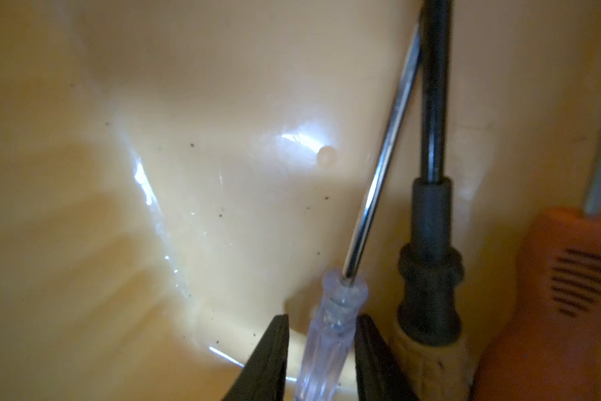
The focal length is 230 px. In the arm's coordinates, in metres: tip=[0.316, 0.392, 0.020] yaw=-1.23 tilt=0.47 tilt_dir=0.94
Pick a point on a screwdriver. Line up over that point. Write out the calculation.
Screwdriver: at (336, 287)
Spot straight below the gripper: (315, 327)
Offset right in the picture ≈ 0.010 m
Offset up in the picture ≈ 0.018 m
Picture right, in the arm's axes = (cos(yaw), sin(yaw)) = (cos(-1.23), sin(-1.23)) = (0.334, -0.942)
Picture up, in the arm's axes = (-sin(yaw), cos(yaw)) = (0.942, 0.334)
Move = offset right × picture right + offset up × picture up = 0.010 × (0.334, -0.942) + 0.018 × (0.942, 0.334) = (0.020, -0.003) m
Target = tip + move = (0.316, 0.392) + (0.020, -0.003) = (0.336, 0.389) m
Length of the move = √(0.020² + (-0.003)²) = 0.02022 m
Lined up before moving (within 0.02 m)? 0.02022 ≥ 0.02, so no
